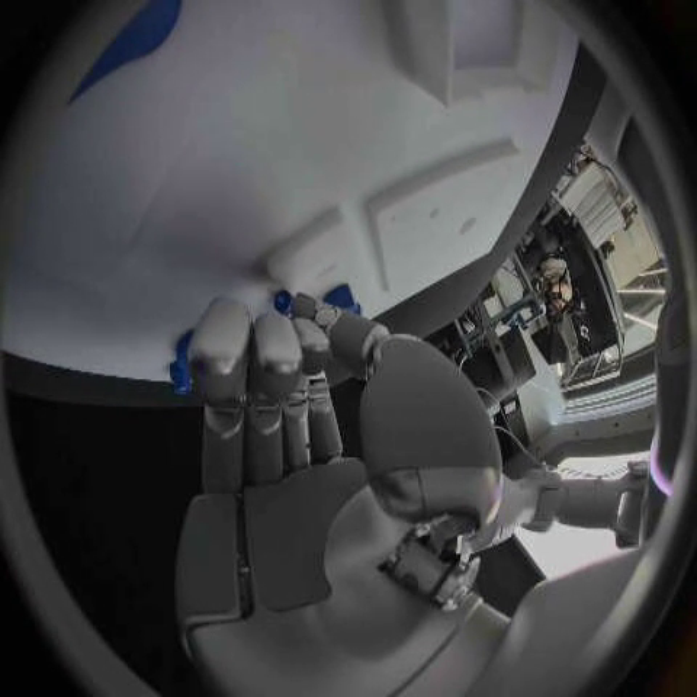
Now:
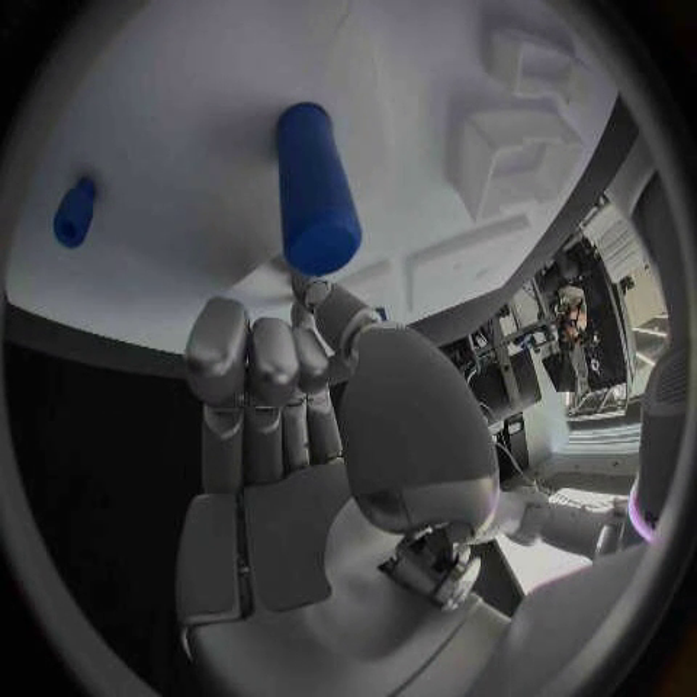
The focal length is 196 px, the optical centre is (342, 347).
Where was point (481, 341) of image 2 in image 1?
[469, 327]
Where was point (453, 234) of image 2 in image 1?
[424, 162]
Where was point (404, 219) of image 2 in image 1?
[348, 135]
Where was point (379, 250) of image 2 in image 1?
[323, 191]
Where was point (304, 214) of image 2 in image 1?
moved
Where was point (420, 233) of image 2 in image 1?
[376, 158]
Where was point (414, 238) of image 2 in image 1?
[370, 168]
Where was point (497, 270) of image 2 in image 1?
[484, 224]
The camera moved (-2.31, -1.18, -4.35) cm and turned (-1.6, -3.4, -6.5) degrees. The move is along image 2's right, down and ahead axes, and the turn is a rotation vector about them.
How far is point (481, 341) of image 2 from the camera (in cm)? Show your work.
In image 1: (469, 327)
Lens distortion: too large to triangulate
Estimated depth ≈ 141.1 cm
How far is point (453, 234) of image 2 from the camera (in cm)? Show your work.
In image 1: (424, 162)
Lens distortion: too large to triangulate
Estimated depth ≈ 12.4 cm
